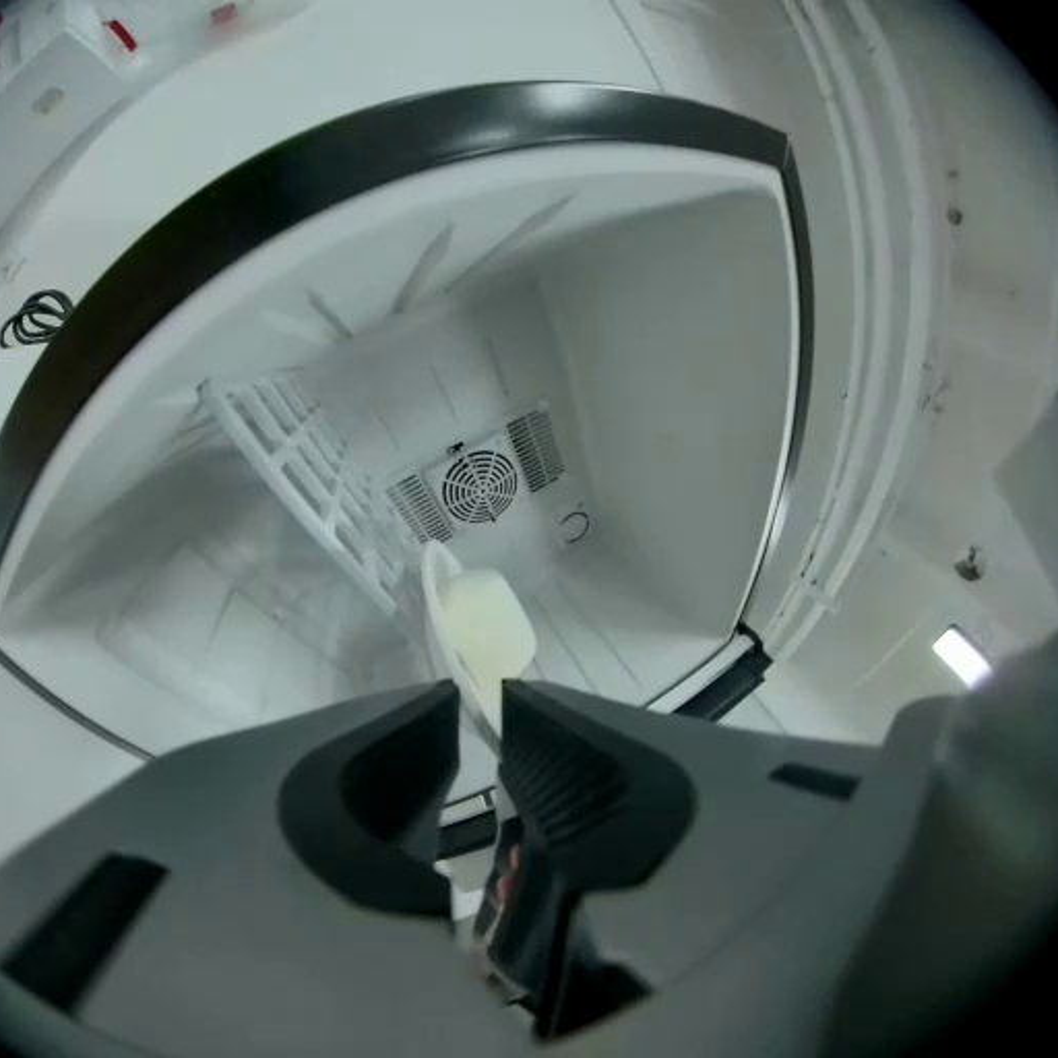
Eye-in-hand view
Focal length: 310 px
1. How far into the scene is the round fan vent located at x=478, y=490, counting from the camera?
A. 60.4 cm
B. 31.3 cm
B
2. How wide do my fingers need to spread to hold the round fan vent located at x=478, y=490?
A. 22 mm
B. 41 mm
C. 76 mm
C
